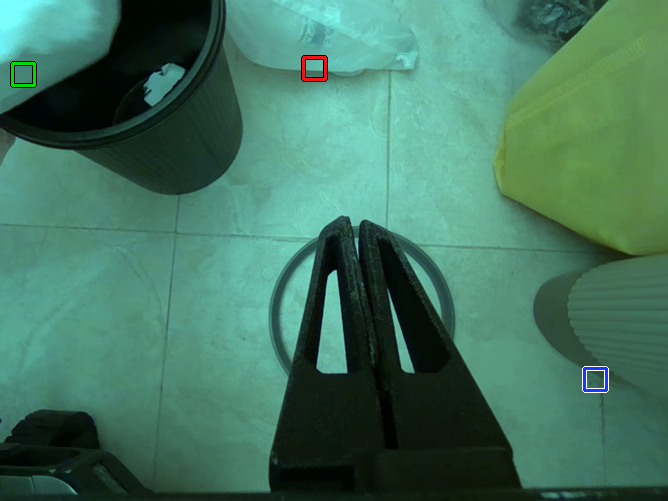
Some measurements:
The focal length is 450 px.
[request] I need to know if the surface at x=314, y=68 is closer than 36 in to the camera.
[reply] Yes.
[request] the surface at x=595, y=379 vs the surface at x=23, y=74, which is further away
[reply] The surface at x=595, y=379.
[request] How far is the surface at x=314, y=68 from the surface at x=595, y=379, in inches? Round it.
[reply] 23 in.
